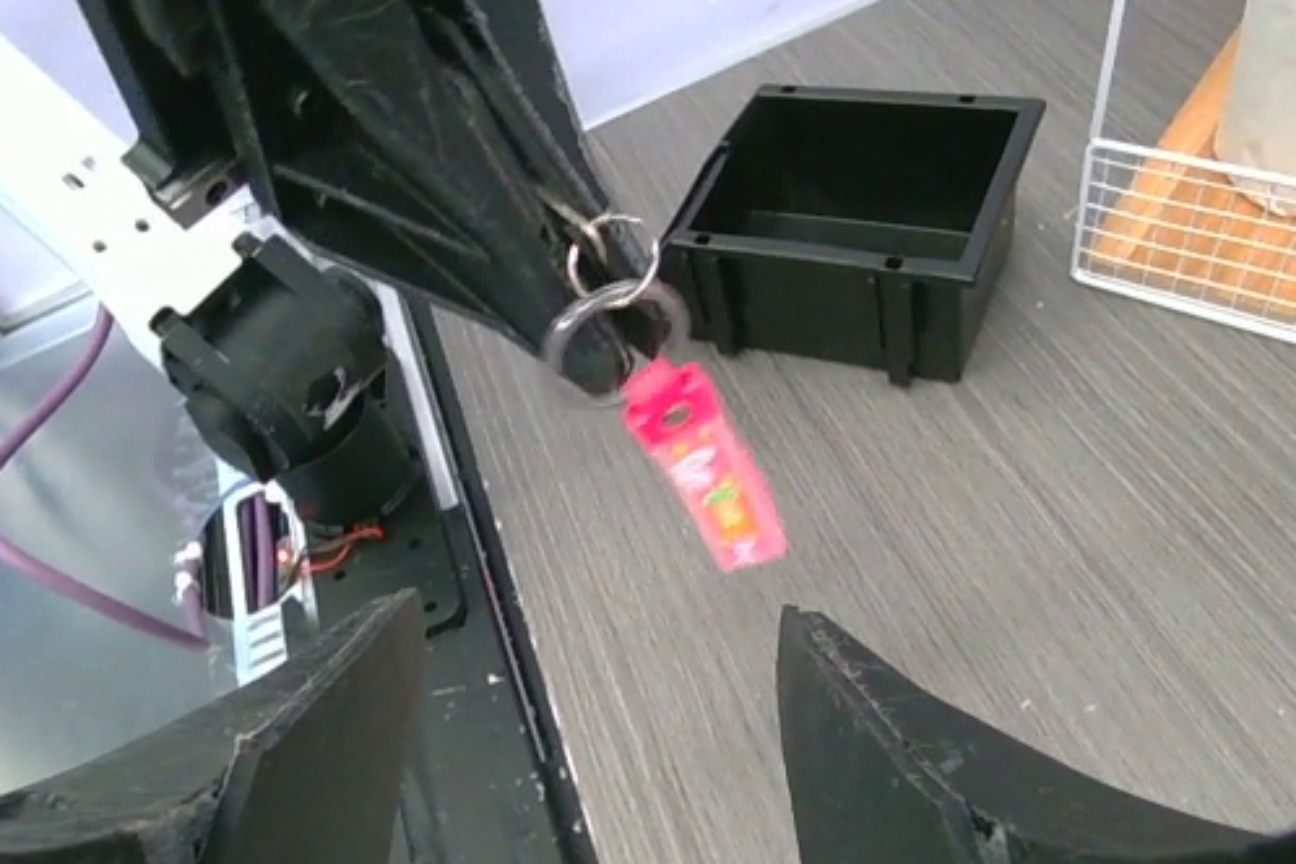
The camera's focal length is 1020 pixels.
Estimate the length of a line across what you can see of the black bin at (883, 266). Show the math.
Actual size ≈ 13.1 cm
Edges: (820, 358), (868, 92)
Size in the image = √((868 - 820)² + (358 - 92)²) = 270 px
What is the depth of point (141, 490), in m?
0.582
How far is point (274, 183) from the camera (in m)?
0.198
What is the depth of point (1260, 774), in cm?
34.8
